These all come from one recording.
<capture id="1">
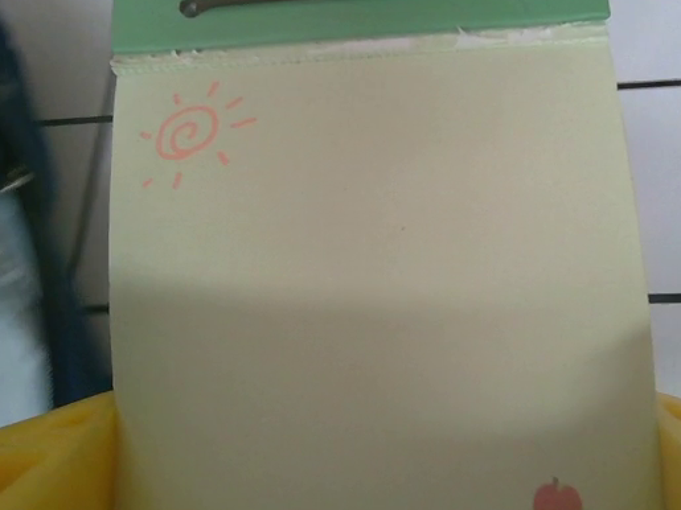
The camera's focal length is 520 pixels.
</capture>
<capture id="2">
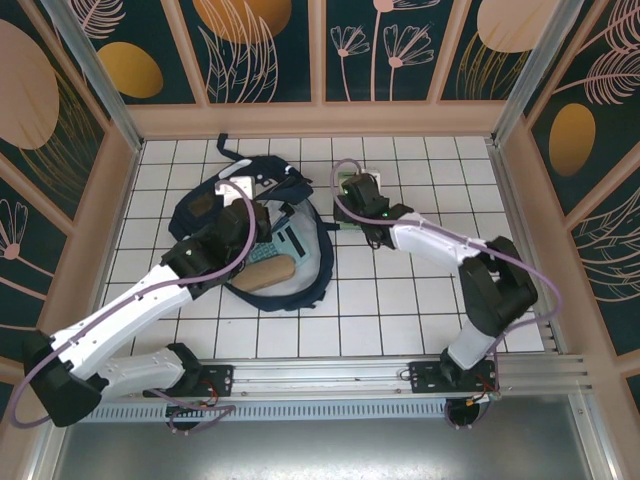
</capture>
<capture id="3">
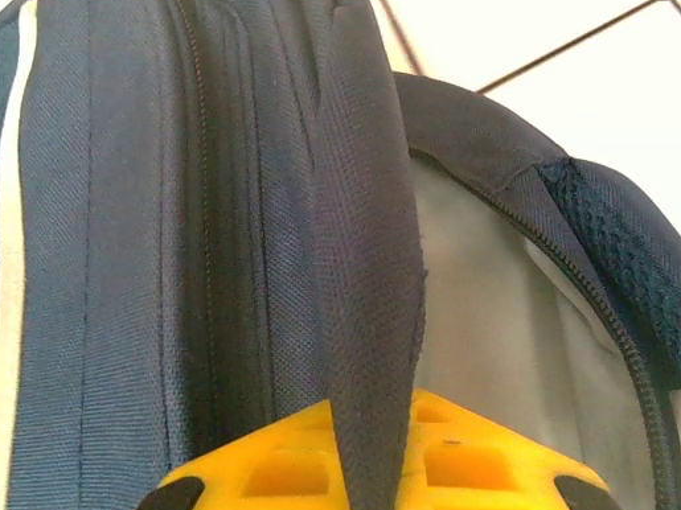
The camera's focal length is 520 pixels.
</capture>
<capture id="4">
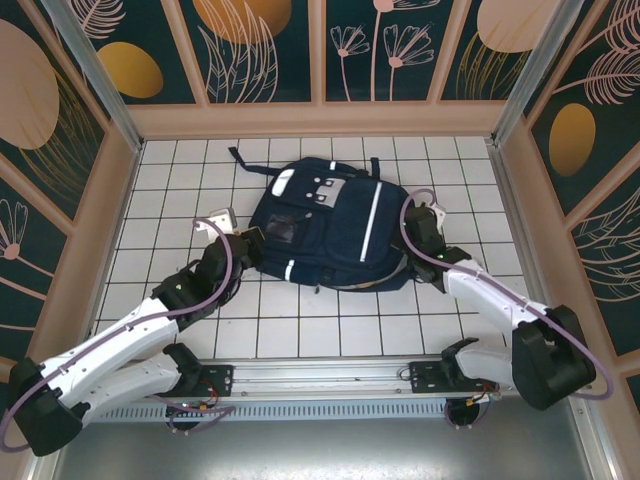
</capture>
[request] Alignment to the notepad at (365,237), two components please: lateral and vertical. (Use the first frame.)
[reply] left by 0.2 centimetres, then up by 3.6 centimetres
